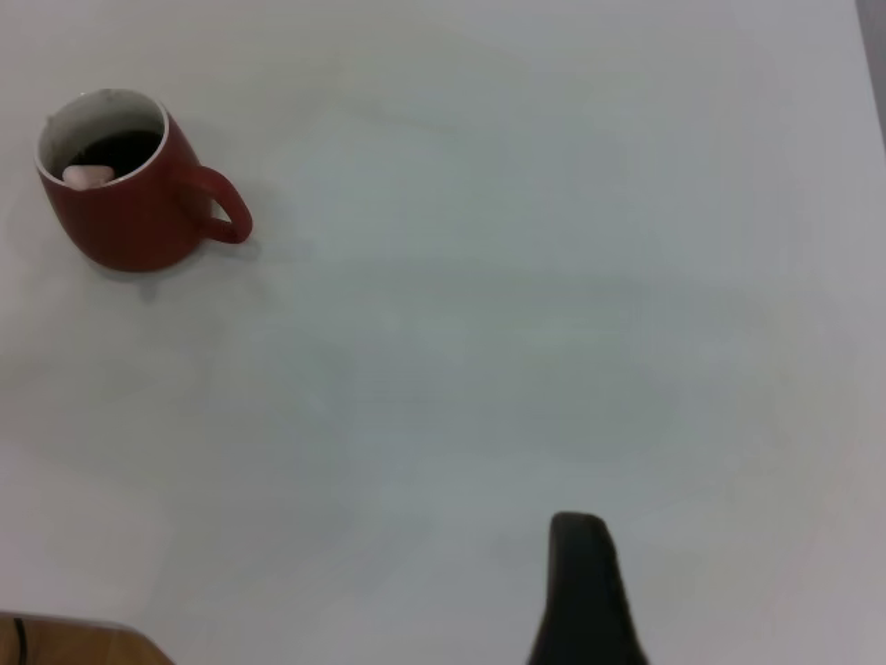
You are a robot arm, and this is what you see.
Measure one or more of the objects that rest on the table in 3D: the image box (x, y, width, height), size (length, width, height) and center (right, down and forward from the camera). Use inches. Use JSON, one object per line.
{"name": "red mug", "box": [36, 90, 216, 182], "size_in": [4.5, 3.3, 3.6], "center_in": [-7.5, -3.8, 21.6]}

